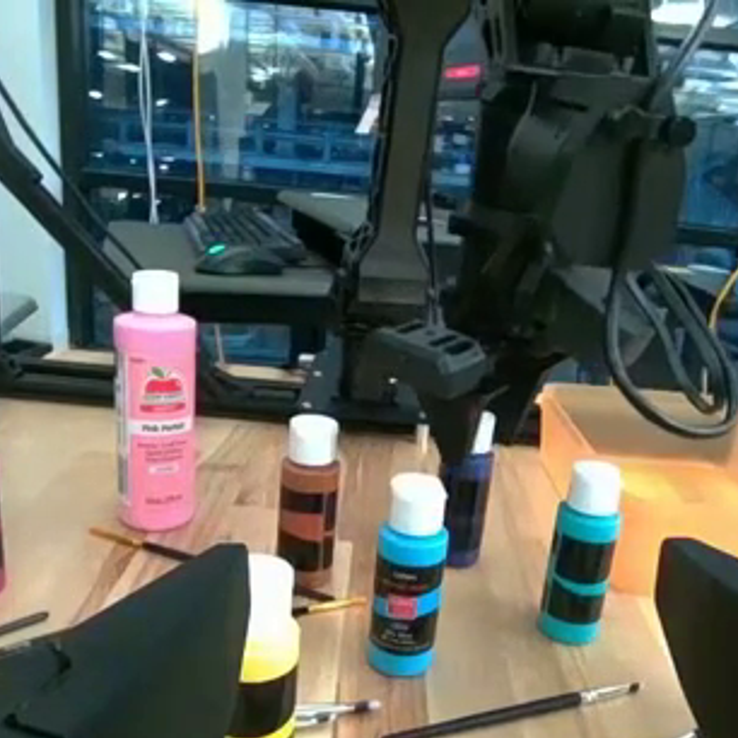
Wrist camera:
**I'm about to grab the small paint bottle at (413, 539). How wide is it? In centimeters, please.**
Around 3.1 cm

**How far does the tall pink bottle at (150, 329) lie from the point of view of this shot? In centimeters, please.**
Around 46.6 cm

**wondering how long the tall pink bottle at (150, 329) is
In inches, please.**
Around 6.4 in

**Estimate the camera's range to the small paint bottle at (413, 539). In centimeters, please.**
Around 36.6 cm

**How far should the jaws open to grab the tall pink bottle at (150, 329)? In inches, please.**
Around 1.8 in

